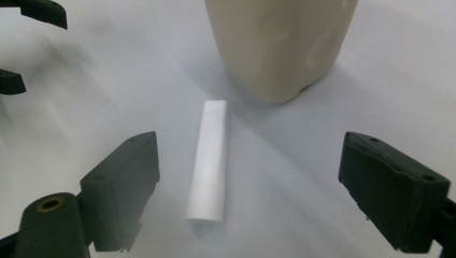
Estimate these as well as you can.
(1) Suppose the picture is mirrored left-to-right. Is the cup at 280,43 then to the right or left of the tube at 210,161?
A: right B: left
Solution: B: left
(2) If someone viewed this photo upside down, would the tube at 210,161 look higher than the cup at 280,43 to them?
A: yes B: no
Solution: A: yes
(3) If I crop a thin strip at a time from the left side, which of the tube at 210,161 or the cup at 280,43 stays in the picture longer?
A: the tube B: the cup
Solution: B: the cup
